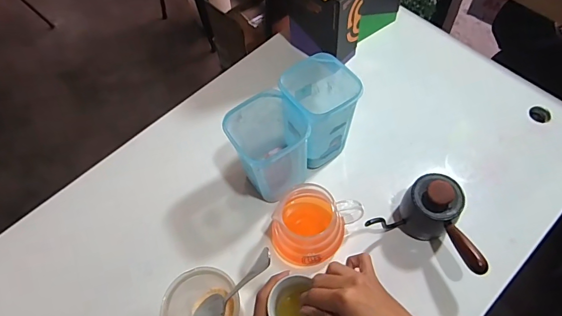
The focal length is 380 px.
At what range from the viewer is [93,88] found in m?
1.883

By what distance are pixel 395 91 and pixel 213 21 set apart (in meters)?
1.198

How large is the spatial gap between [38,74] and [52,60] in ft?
0.304

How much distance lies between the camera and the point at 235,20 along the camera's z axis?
1545 mm

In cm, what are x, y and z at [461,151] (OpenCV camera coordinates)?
(29.5, -1.1, 61.0)

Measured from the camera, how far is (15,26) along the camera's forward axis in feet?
6.083

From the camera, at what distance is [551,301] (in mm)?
901

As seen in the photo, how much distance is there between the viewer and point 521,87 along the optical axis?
25.30 inches

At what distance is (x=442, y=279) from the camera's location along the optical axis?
51.3cm

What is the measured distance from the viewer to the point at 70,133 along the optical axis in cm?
178.5

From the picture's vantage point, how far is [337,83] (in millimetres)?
561

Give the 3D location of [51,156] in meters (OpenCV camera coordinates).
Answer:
(-1.010, -0.005, 1.737)

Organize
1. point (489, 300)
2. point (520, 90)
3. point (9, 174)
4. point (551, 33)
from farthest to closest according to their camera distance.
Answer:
point (9, 174) → point (551, 33) → point (520, 90) → point (489, 300)

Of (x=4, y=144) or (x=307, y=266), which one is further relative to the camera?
(x=4, y=144)

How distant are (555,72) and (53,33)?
2.085m

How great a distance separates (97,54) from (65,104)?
0.983 feet

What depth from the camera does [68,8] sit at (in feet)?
6.637

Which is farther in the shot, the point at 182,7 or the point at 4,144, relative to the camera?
the point at 182,7

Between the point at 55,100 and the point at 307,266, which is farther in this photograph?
the point at 55,100

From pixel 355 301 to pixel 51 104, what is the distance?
6.219 ft

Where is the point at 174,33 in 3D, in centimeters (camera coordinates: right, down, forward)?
(-53.0, -62.3, 195.3)

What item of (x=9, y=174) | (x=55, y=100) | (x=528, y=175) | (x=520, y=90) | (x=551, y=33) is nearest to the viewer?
(x=528, y=175)

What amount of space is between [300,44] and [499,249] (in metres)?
0.471
